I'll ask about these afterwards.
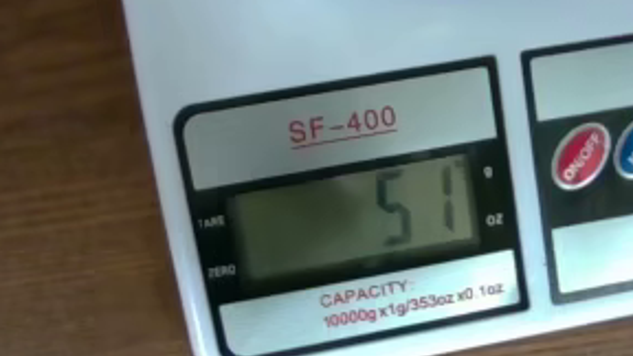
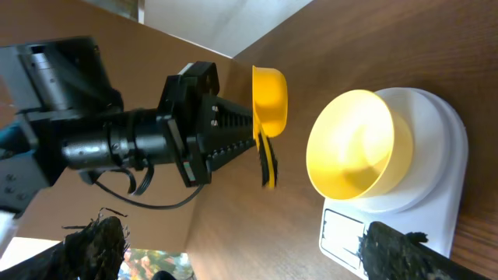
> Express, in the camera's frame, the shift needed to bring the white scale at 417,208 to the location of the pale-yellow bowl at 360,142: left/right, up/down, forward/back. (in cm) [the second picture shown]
left by 2.9 centimeters; up by 6.3 centimeters; forward by 5.9 centimeters
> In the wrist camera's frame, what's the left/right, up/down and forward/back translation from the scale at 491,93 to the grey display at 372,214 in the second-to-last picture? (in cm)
left by 2.5 centimeters; down by 2.6 centimeters; forward by 0.1 centimeters
